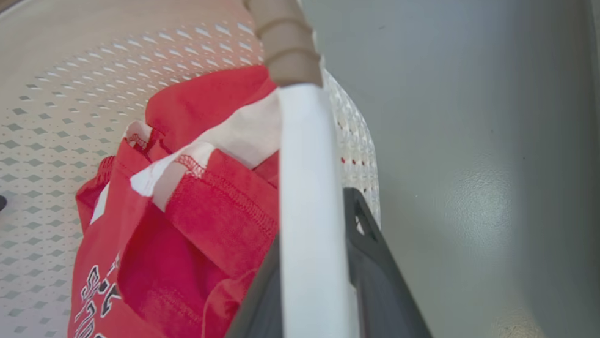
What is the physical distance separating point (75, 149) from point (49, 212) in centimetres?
5.3

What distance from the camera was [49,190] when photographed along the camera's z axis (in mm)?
243

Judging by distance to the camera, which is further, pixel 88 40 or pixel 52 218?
pixel 52 218

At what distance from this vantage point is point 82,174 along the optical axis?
25.5 cm

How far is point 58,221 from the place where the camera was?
0.804ft

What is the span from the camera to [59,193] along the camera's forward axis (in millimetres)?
248

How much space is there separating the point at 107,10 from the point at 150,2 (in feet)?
0.082

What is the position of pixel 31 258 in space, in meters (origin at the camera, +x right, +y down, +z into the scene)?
(-0.204, 0.068, 0.229)

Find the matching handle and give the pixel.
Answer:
(313, 210)

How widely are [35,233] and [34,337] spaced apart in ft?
0.247

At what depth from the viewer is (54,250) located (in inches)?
9.41

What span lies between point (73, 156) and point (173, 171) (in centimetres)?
15.4

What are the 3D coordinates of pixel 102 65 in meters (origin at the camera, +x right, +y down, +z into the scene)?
(-0.130, -0.068, 0.201)

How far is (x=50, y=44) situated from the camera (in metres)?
0.172

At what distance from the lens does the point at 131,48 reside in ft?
0.614

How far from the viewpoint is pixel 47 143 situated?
235 mm
